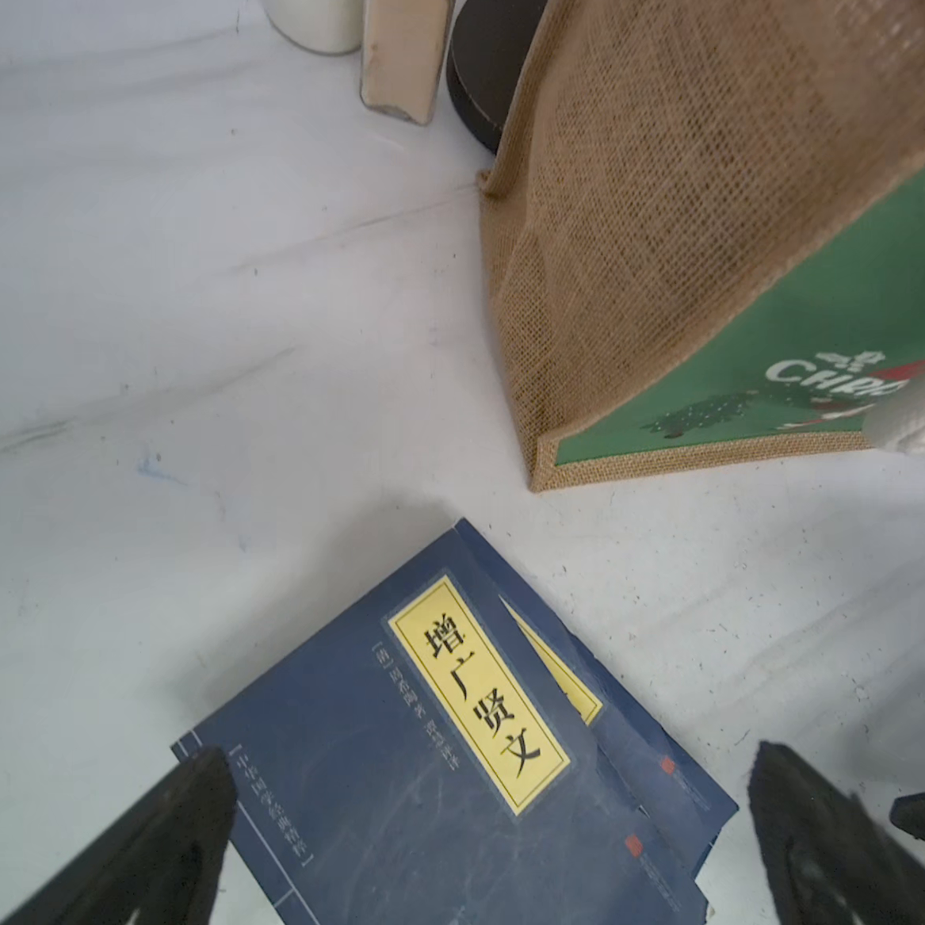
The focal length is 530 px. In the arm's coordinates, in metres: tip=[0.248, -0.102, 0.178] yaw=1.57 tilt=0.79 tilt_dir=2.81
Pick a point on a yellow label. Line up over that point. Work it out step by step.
Yellow label: at (504, 730)
Where the gripper would land: (380, 689)
Offset right in the image ≈ 0.052 m
Offset up in the image ≈ -0.017 m
Image right, in the arm's axes = (cos(yaw), sin(yaw)) = (cos(1.57), sin(1.57)) = (0.001, 1.000)
Image up, in the arm's axes = (-sin(yaw), cos(yaw)) = (-1.000, 0.001)
Move = offset right × image right + offset up × image up = 0.052 × (0.001, 1.000) + (-0.017) × (-1.000, 0.001) = (0.017, 0.052) m
New position = tip + move = (0.248, -0.102) + (0.017, 0.052) = (0.265, -0.050) m
Length of the move = √(0.017² + 0.052²) = 0.055 m
Lined up before the move (within 0.02 m)? 0.055 ≥ 0.02, so no
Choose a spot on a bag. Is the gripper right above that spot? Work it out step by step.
Bag: at (800, 185)
Where the gripper would land: (380, 689)
Offset right in the image ≈ 0.067 m
Offset up in the image ≈ 0.112 m
Image right, in the arm's axes = (cos(yaw), sin(yaw)) = (cos(1.57), sin(1.57)) = (0.001, 1.000)
Image up, in the arm's axes = (-sin(yaw), cos(yaw)) = (-1.000, 0.001)
Move = offset right × image right + offset up × image up = 0.067 × (0.001, 1.000) + 0.112 × (-1.000, 0.001) = (-0.112, 0.067) m
New position = tip + move = (0.248, -0.102) + (-0.112, 0.067) = (0.136, -0.035) m
Length of the move = √((-0.112)² + 0.067²) = 0.131 m
Lined up (within 0.02 m)? 0.131 ≥ 0.02, so no
